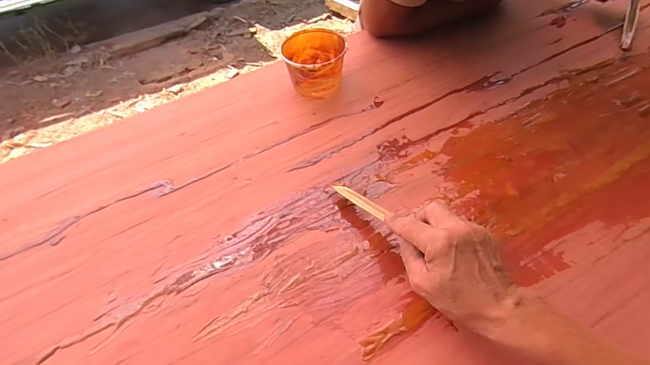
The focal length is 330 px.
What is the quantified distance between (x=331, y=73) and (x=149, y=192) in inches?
13.53

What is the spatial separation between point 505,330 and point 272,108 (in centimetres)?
47.4

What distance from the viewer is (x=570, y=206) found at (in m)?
0.433

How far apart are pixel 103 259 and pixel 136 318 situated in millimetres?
100

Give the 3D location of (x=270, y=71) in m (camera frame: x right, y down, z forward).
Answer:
(-0.110, -0.222, 0.658)

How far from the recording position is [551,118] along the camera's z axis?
1.751 feet

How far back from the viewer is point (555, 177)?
0.463 m

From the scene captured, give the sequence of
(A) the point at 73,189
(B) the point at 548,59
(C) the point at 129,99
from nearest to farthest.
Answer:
(A) the point at 73,189 < (B) the point at 548,59 < (C) the point at 129,99

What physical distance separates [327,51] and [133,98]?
2393 mm

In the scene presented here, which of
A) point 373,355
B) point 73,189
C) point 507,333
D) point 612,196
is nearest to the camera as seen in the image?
point 507,333

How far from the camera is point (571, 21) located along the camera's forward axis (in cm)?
72.1

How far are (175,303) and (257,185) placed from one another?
0.185m

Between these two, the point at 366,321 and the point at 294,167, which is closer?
the point at 366,321

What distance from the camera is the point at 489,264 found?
0.972 ft

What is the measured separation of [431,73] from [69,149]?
655 millimetres

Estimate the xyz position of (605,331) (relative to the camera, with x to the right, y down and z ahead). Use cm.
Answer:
(29.4, 15.6, 34.4)

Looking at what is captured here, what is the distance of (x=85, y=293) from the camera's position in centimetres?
39.6

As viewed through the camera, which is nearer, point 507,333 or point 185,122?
point 507,333

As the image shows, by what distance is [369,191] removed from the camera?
1.521ft

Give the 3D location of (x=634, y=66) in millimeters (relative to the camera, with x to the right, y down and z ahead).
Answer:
(571, -215, 606)

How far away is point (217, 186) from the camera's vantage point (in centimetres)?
48.4

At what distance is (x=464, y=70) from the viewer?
2.055ft

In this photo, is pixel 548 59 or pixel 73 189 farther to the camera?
pixel 548 59
